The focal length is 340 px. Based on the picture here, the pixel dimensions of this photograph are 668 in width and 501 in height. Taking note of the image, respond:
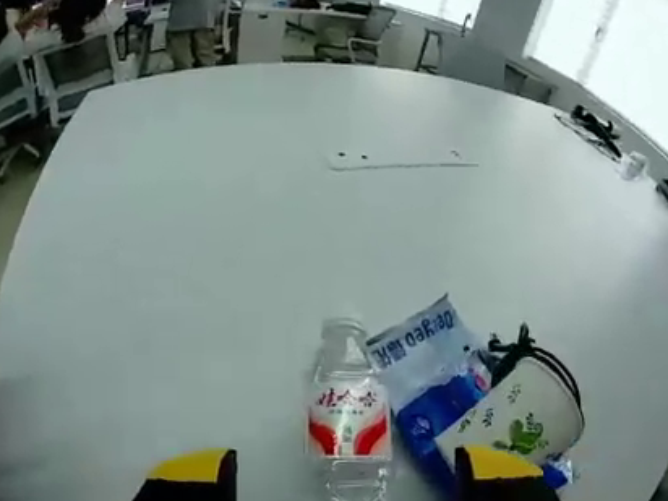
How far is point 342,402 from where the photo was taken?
0.589 ft

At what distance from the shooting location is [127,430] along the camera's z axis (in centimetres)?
18.9

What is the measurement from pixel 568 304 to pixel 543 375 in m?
0.258

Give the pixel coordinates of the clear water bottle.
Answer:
[346, 441]

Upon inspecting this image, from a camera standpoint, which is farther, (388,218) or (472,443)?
(388,218)

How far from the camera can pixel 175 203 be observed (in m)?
0.369

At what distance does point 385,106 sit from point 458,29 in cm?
309.1

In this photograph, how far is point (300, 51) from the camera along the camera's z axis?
3.541 metres

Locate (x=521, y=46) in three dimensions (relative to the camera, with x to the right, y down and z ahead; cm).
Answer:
(155.5, -183.7, 224.3)

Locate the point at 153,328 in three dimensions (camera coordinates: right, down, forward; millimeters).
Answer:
(-152, 60, 253)

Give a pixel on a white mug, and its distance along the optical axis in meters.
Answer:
(530, 411), 0.152 meters

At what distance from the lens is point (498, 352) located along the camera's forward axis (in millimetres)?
269

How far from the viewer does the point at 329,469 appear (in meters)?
0.156

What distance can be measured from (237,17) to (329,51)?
92.3 centimetres

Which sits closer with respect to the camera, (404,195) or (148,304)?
(148,304)

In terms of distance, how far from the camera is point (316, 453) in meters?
0.162

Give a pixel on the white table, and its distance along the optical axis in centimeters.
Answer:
(221,242), 33.4 centimeters

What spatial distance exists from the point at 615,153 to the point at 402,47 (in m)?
2.990

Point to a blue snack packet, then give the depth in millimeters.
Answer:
(430, 360), 257 millimeters

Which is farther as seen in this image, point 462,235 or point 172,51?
point 172,51

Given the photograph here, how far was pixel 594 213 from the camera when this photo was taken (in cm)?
57.5
